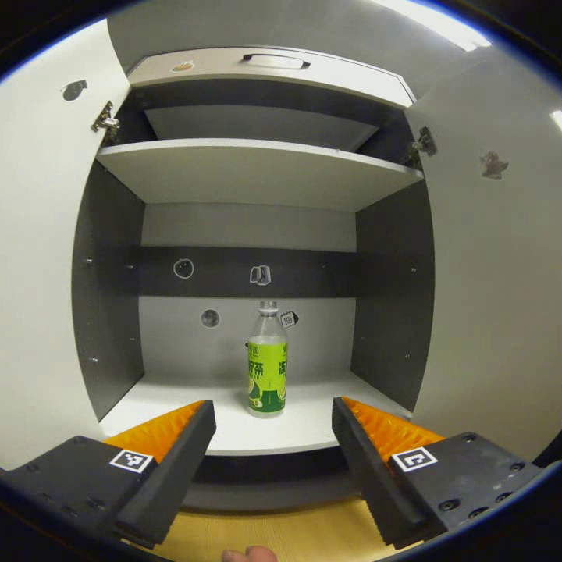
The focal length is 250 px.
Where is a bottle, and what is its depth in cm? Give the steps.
Location: (268, 338)
Edge pixels: (248, 359), (286, 359)
Size in pixels = 286 - 248 = 38 px
True size ≈ 5.9 cm
Depth = focal length * true size / size in pixels = 250 * 5.9 / 38 = 38.8 cm
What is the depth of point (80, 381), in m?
0.218
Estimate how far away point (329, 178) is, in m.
0.397
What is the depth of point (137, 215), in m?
0.461
